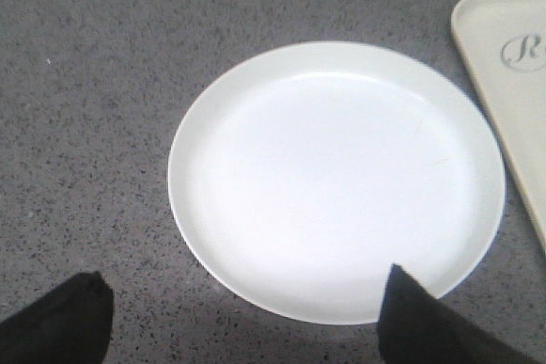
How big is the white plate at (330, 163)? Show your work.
Real span ≈ 18.2 cm
Opposite edges: (169, 183), (504, 183)
Apparent span = 504 - 169 = 335 px
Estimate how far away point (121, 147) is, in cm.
30.7
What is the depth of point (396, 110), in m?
0.294
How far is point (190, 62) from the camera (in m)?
0.338
